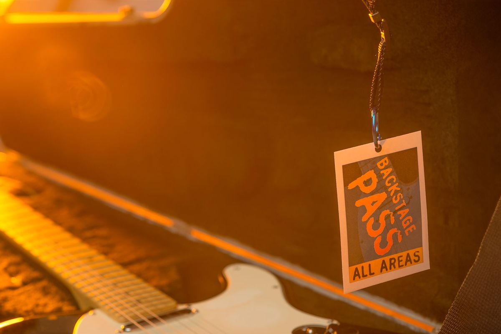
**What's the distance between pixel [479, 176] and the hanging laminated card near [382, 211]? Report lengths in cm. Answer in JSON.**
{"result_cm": 18.9}

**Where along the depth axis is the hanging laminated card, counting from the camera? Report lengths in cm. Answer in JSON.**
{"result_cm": 58.9}

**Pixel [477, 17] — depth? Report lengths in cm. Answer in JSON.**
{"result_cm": 68.7}

